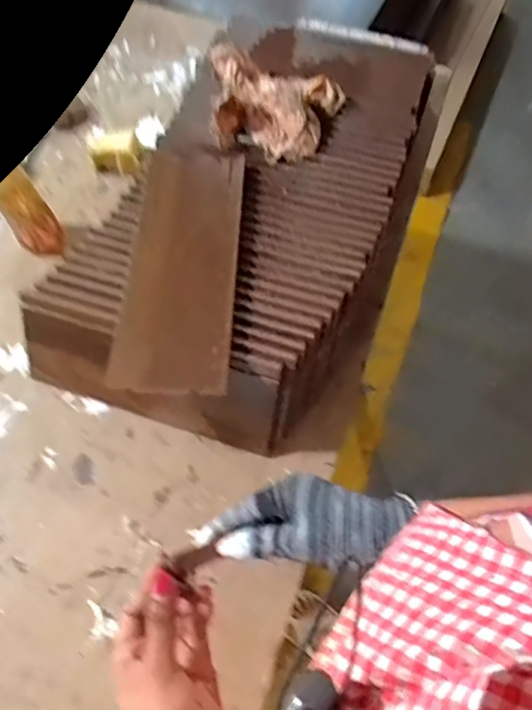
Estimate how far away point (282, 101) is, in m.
0.628
